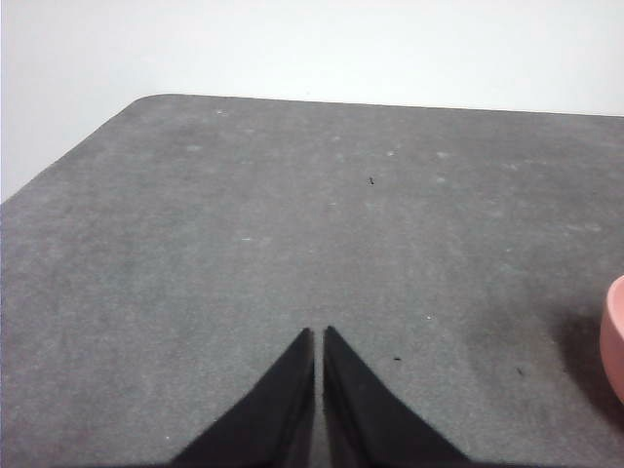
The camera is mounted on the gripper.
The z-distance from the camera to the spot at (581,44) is 0.652 m.
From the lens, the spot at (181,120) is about 0.602 m away.
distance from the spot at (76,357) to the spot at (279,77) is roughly 0.531 m
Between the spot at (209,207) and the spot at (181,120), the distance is 0.246 m.
